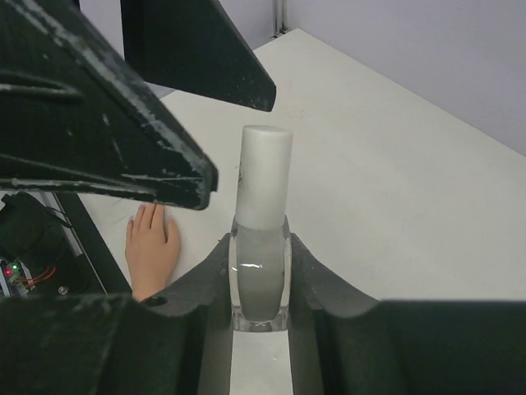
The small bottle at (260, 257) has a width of 2 cm.
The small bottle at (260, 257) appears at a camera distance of 10 cm.
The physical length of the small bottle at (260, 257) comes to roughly 7 cm.
